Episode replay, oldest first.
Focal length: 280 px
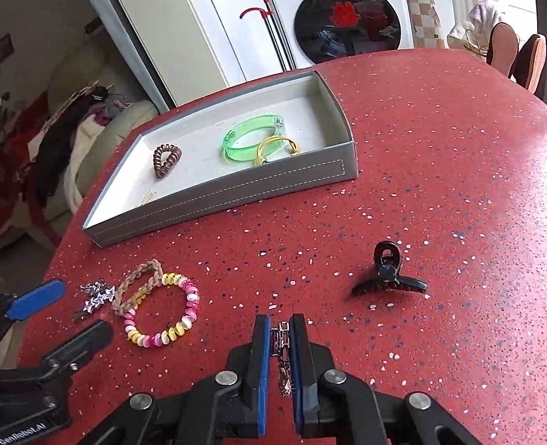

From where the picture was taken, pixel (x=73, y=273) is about 28.1 centimetres away.
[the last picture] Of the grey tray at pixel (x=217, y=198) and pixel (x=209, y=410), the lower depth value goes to pixel (x=209, y=410).
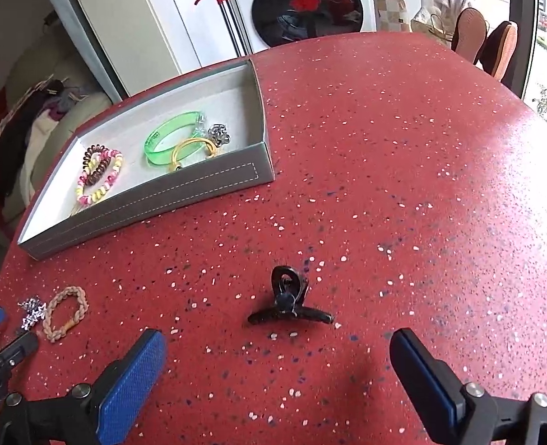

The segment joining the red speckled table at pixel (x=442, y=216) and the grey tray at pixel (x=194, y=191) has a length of 17.5 centimetres.
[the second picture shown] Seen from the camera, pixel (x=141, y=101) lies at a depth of 33.0 centimetres.
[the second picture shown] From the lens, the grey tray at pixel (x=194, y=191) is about 20.2 centimetres away.
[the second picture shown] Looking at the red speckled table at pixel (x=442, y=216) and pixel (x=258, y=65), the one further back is pixel (x=258, y=65).
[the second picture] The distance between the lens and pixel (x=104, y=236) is 22.2 centimetres.
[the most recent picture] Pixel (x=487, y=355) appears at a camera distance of 9.8 centimetres.
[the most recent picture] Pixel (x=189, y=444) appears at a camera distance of 10.6 centimetres.
